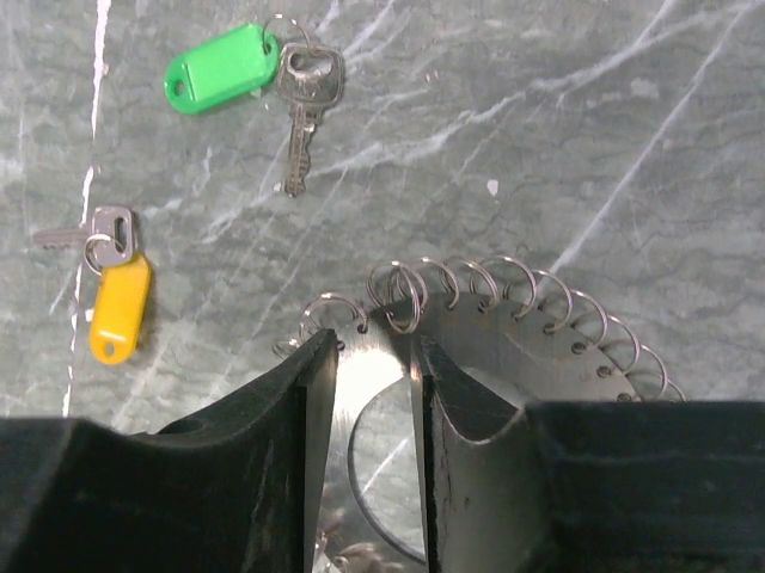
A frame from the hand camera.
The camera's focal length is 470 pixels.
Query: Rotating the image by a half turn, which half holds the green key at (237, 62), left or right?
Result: Right
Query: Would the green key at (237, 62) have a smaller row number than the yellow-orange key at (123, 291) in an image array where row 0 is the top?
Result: Yes
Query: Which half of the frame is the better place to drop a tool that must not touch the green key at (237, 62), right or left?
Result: Right
